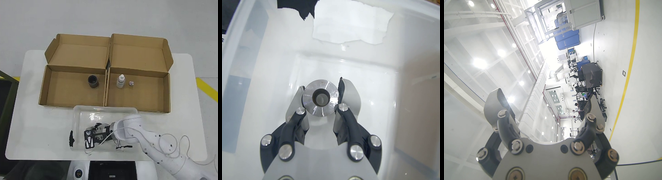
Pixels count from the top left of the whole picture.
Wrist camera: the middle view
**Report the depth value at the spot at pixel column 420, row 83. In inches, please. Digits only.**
4.7

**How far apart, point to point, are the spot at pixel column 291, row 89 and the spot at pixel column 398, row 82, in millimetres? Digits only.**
172

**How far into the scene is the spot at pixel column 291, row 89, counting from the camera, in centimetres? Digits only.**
14.6

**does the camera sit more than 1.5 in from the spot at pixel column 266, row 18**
yes

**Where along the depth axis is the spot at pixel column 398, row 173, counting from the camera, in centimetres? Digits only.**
12.3

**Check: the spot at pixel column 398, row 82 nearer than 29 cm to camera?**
yes

